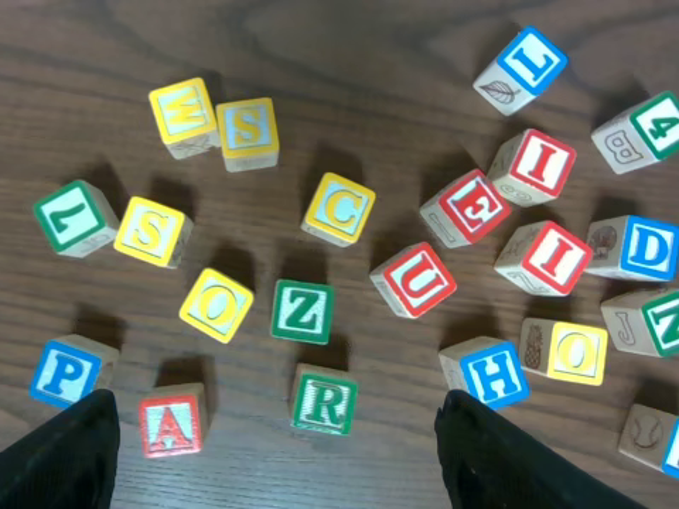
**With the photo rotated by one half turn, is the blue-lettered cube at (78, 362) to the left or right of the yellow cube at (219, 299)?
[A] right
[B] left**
A

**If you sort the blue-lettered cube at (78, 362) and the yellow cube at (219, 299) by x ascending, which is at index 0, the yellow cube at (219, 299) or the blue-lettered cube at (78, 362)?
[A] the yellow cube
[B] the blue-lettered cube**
B

